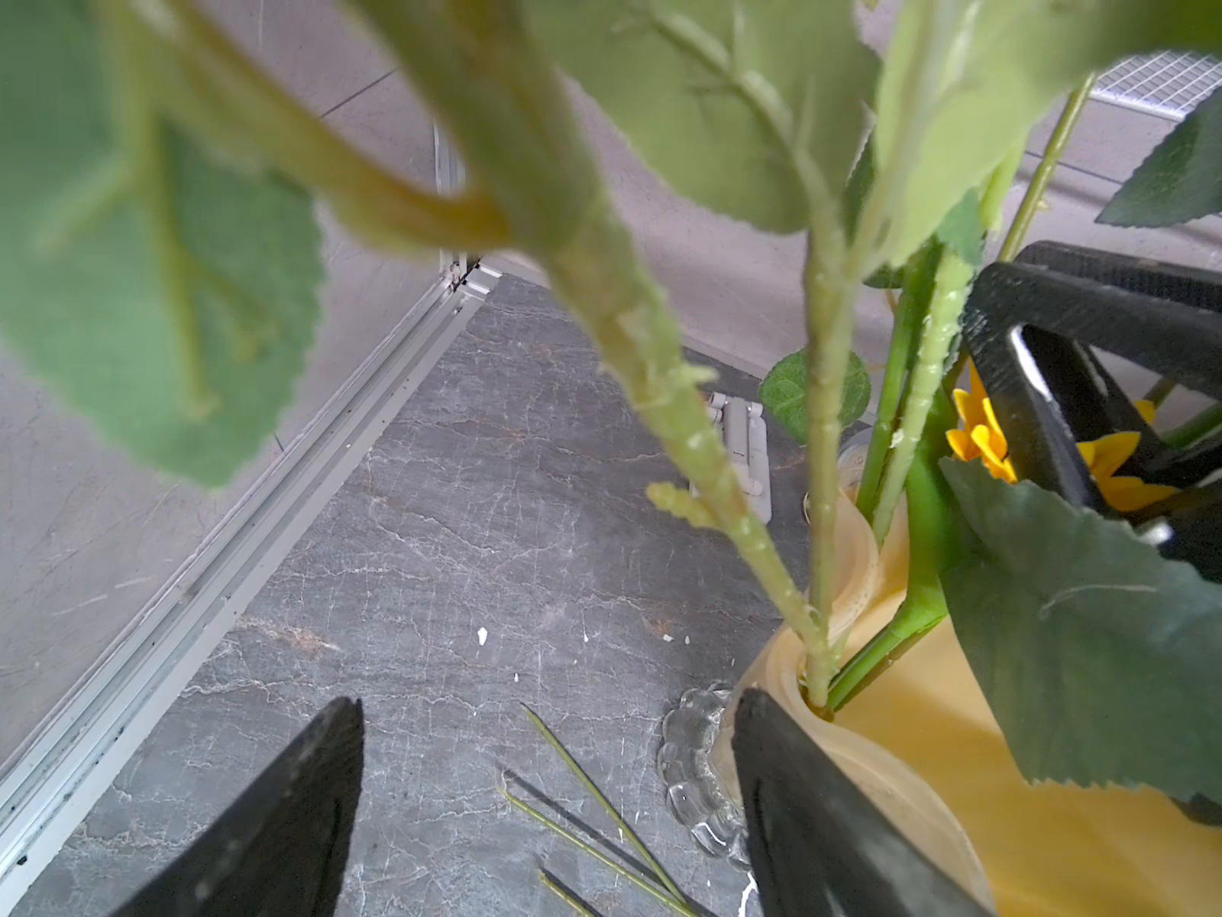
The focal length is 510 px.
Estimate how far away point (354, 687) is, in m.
0.32
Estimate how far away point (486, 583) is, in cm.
36.8
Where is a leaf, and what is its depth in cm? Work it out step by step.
Location: (1122, 657)
Endpoints: (1090, 785), (1127, 525)
Size in the image = √((1127 - 1090)² + (785 - 525)²) = 263 px
Real size ≈ 5.1 cm
Depth = focal length · real size / size in the image = 510 · 5.1 / 263 = 9.9 cm
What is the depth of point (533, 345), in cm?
50.1
